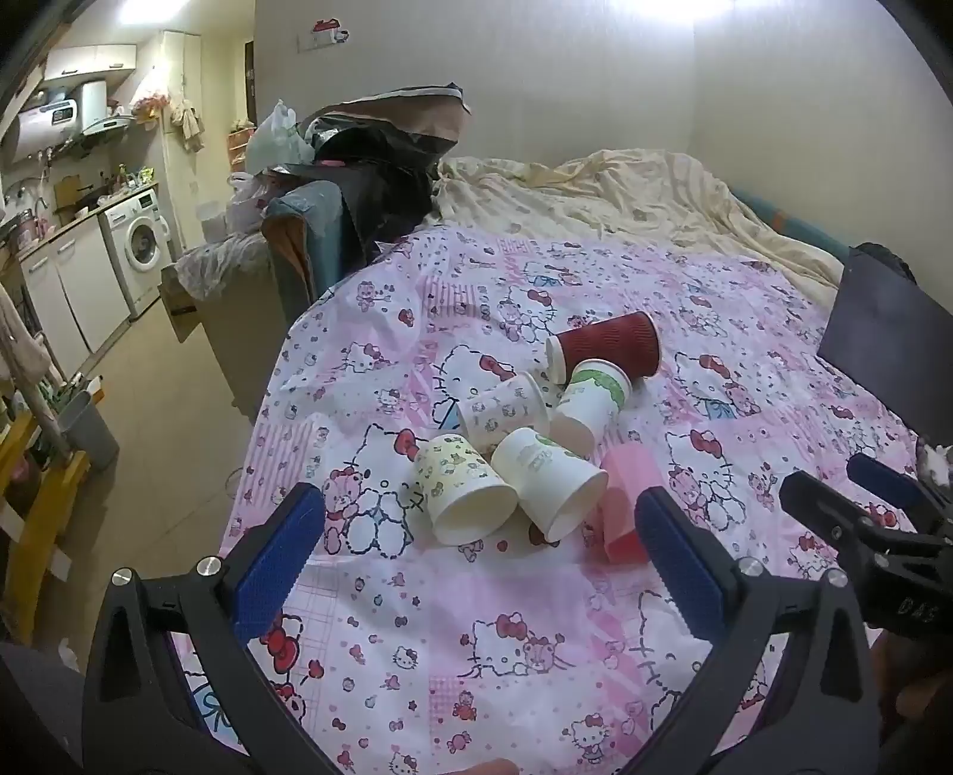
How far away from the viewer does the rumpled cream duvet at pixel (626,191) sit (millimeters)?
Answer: The depth is 1218 mm.
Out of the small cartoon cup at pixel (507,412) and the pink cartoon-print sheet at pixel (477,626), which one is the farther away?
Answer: It would be the small cartoon cup.
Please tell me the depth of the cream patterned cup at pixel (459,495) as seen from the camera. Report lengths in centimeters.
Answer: Depth: 24.8 cm.
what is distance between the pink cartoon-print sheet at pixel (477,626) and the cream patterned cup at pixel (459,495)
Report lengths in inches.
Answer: Roughly 4.0 in.
